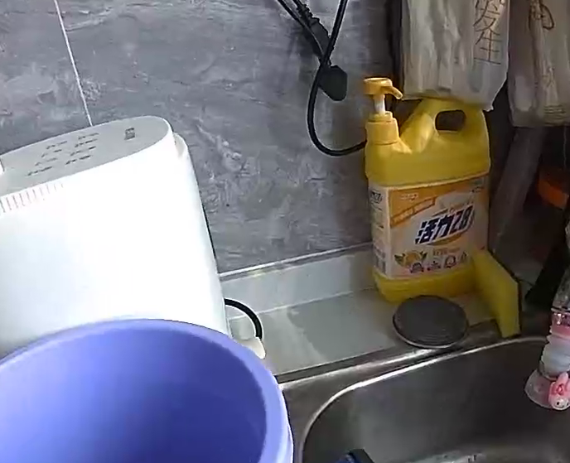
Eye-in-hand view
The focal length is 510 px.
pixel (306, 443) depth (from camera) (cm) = 39.8
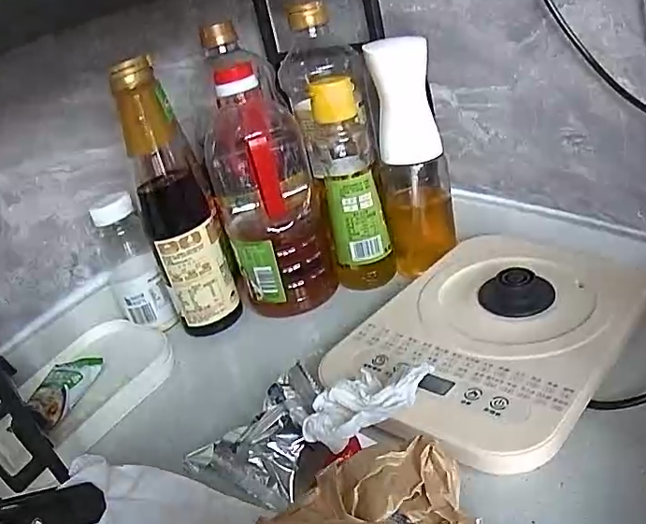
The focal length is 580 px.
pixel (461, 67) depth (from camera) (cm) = 45.6
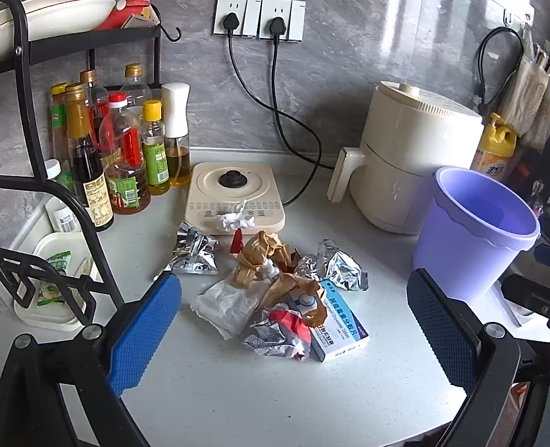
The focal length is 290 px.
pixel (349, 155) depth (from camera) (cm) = 47.4
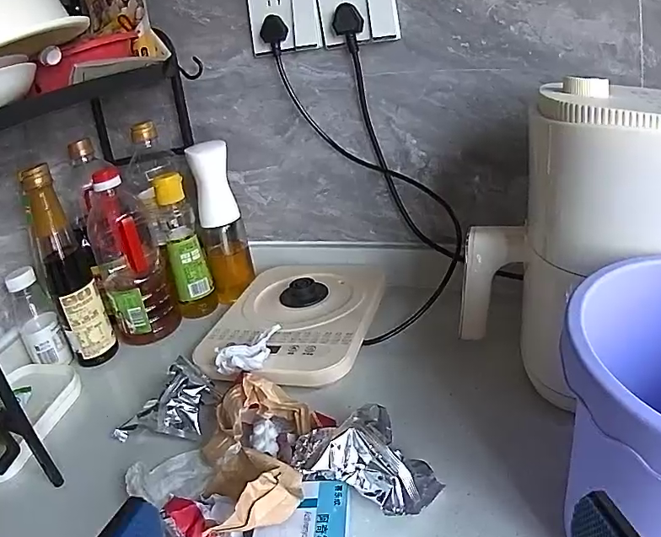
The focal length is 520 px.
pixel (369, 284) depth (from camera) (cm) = 59.1
